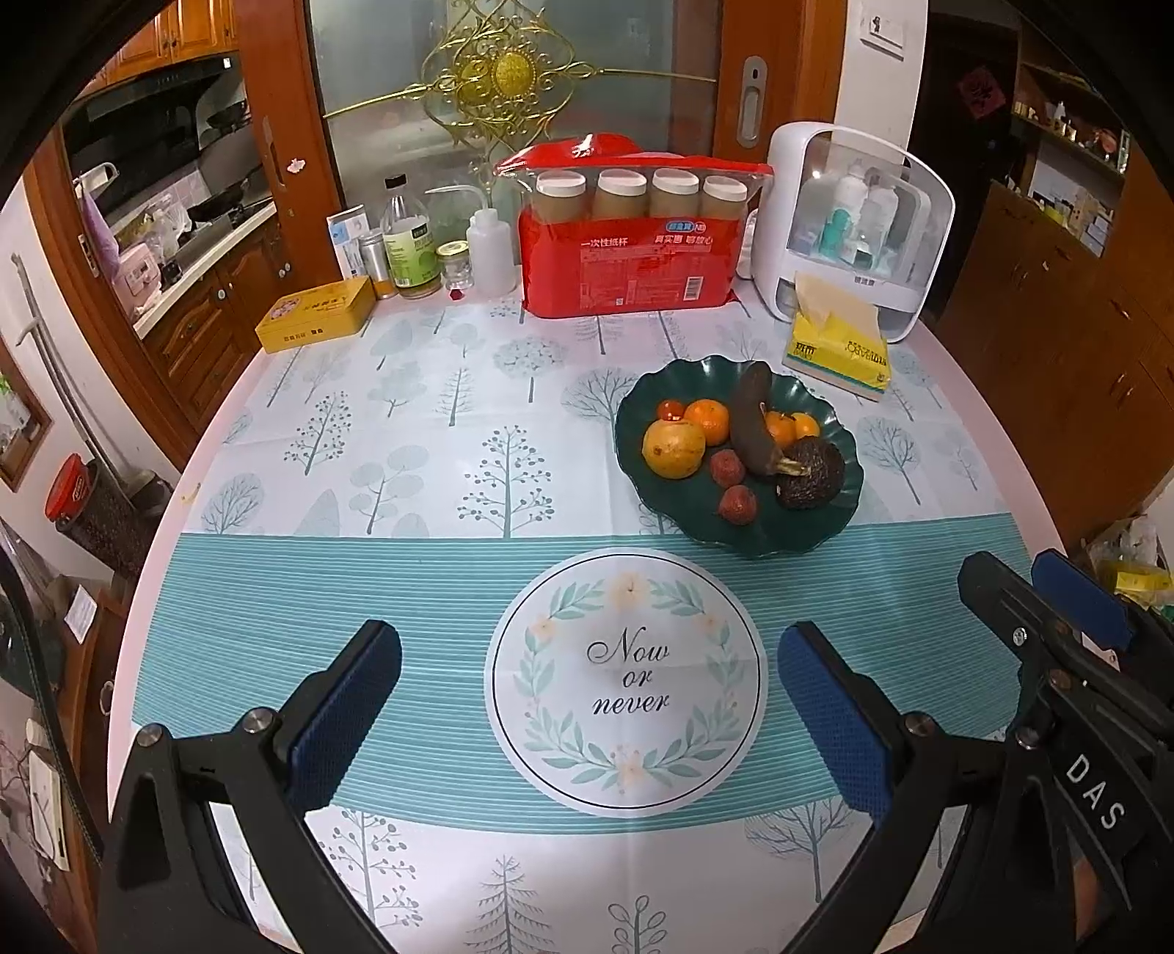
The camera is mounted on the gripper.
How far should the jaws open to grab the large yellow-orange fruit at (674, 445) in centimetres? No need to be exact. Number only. 5
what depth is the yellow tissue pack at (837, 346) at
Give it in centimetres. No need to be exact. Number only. 45
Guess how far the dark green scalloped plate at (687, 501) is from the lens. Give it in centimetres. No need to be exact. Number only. 38
